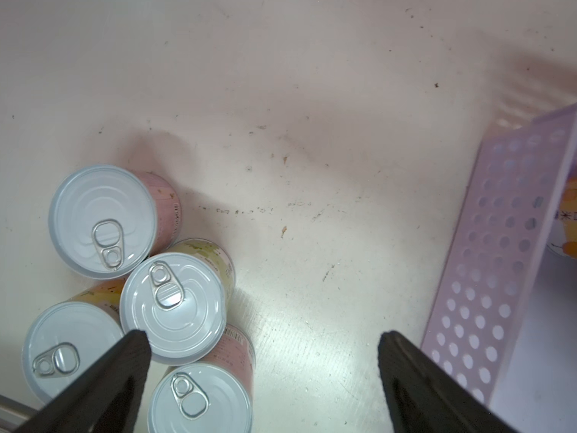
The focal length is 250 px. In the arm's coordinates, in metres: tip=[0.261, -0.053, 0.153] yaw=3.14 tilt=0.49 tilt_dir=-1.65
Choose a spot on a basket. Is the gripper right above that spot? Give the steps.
Basket: at (488, 254)
Going straight down, the gripper lands at: (256, 261)
Offset right in the image: about 0.179 m
Offset up in the image: about 0.013 m
Image right, in the arm's axes = (cos(yaw), sin(yaw)) = (cos(3.14), sin(3.14)) = (-1.000, 0.002)
Image up, in the arm's axes = (-sin(yaw), cos(yaw)) = (-0.002, -1.000)
Move = offset right * image right + offset up * image up = 0.179 * (-1.000, 0.002) + 0.013 * (-0.002, -1.000) = (-0.179, -0.013) m
New position = tip + move = (0.261, -0.053) + (-0.179, -0.013) = (0.082, -0.066) m
Distance to move = sqrt((-0.179)^2 + (-0.013)^2) = 0.179 m
Lined up (within 0.02 m)? 0.179 >= 0.02, so no
